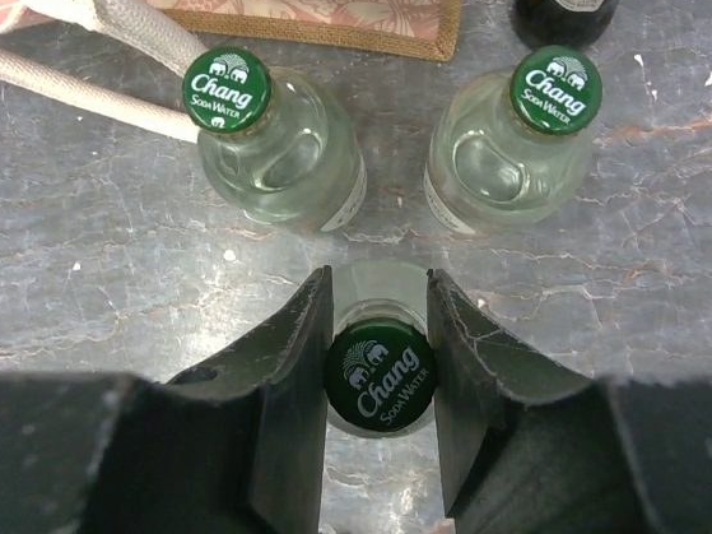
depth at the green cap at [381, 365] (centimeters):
11.8
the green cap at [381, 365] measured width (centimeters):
2.6
